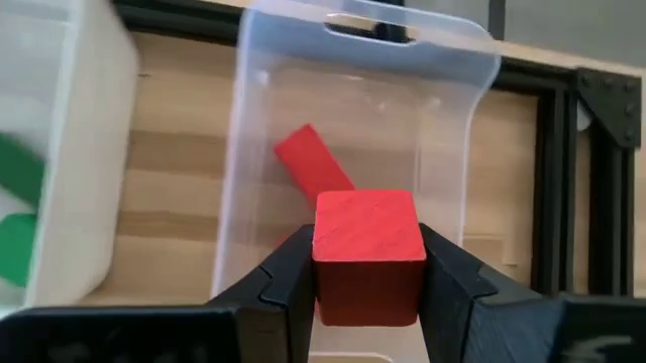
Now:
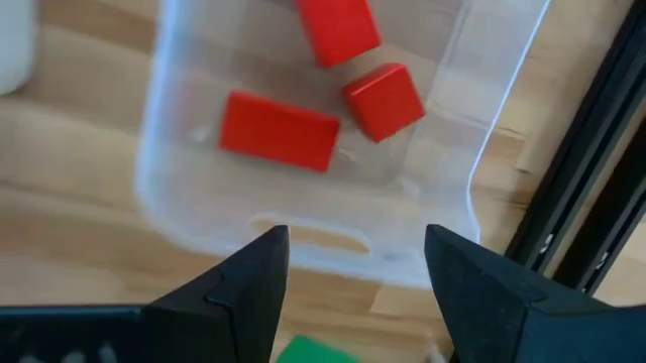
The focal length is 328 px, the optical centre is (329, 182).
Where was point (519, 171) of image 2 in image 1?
[508, 266]
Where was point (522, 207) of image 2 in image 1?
hidden
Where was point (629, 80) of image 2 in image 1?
[558, 179]
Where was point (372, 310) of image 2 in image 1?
out of view
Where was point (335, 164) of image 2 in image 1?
hidden
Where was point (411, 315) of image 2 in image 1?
out of view
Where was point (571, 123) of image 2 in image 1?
[533, 218]
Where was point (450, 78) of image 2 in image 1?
[423, 206]
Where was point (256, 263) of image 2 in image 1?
on the gripper
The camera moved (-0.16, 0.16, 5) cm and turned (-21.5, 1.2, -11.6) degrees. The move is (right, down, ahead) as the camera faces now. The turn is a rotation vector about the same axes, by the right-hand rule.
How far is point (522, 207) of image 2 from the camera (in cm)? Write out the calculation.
Match in image 1: hidden, so can't triangulate
Depth by eye: about 24.6 cm
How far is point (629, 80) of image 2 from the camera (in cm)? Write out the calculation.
Match in image 1: (558, 179)
Lens distortion: small
Corrected for the turn = (558, 179) rotated by (21.5, -1.2, 11.6) degrees = (567, 101)
Disparity in x = 567 - 629 = -62 px
Pixels from centre = 567 - 329 = 238 px
Depth = (focal length * move right - pixels from centre * move ahead) / disparity = (328 * (-0.16) - 238 * 5) / (-62) = (-52.48 - 1190) / (-62) = -1242.48 / (-62) = 20.0 cm
